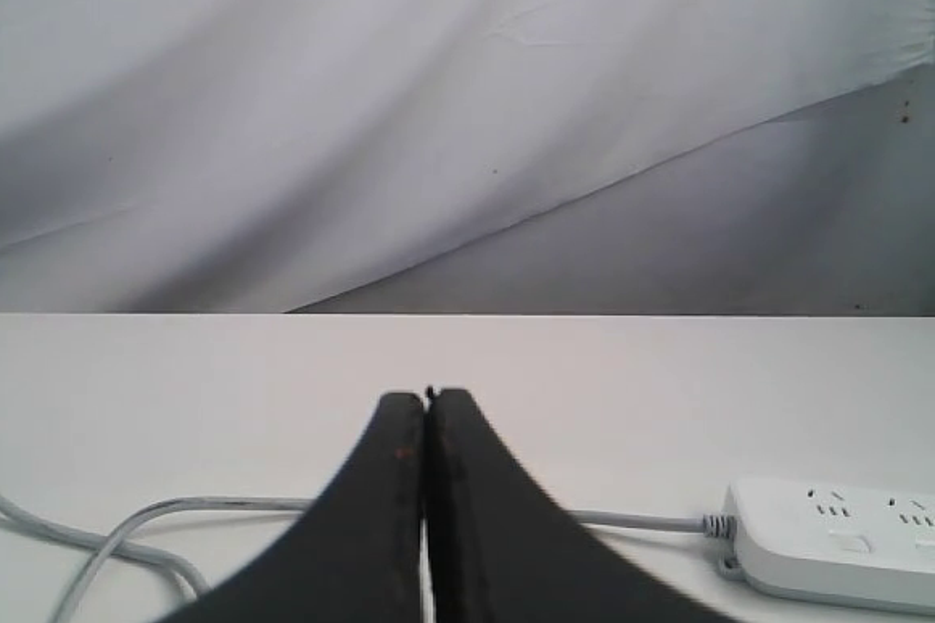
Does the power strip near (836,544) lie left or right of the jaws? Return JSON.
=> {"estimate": "right"}
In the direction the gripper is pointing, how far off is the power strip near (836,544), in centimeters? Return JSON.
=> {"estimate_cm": 22.3}
